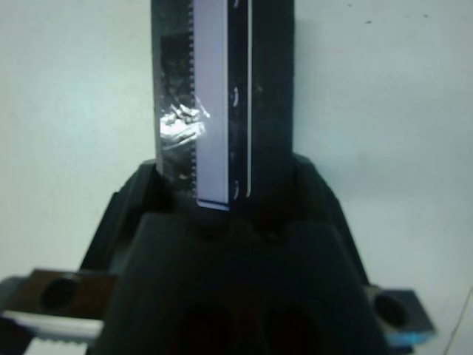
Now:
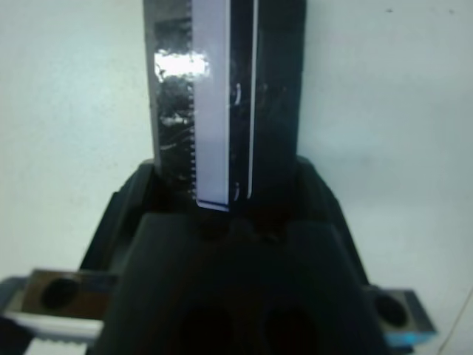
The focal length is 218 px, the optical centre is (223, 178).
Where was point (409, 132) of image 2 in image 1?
[396, 123]
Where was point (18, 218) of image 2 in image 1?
[58, 219]
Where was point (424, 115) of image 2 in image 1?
[408, 107]
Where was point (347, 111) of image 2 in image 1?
[338, 109]
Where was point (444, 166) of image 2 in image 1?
[433, 151]
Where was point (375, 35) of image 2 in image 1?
[356, 42]
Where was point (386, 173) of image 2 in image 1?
[379, 162]
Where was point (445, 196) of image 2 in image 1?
[438, 179]
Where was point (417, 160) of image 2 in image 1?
[407, 148]
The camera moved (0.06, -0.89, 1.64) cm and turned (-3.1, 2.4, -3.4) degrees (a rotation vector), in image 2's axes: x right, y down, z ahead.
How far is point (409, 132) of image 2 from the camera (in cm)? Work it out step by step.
Match in image 1: (396, 123)
Lens distortion: small
With the camera's turn undone = (396, 123) rotated by (3.1, -2.4, 3.4) degrees = (387, 122)
Shift in x = 387 − 409 = -22 px
Pixels from centre = 387 − 223 = 164 px
Depth = (focal length × move right − pixels from centre × move ahead) ÷ shift = (218 × 0.06 − 164 × 1.64) ÷ (-22) = (13.08 − 268.96) ÷ (-22) = -255.88 ÷ (-22) = 11.6 cm
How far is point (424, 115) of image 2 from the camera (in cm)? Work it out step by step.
Match in image 1: (408, 107)
Lens distortion: small
With the camera's turn undone = (408, 107) rotated by (3.1, -2.4, 3.4) degrees = (400, 107)
Shift in x = 400 − 424 = -24 px
Pixels from centre = 400 − 223 = 177 px
Depth = (focal length × move right − pixels from centre × move ahead) ÷ shift = (218 × 0.06 − 177 × 1.64) ÷ (-24) = (13.08 − 290.28) ÷ (-24) = -277.2 ÷ (-24) = 11.5 cm
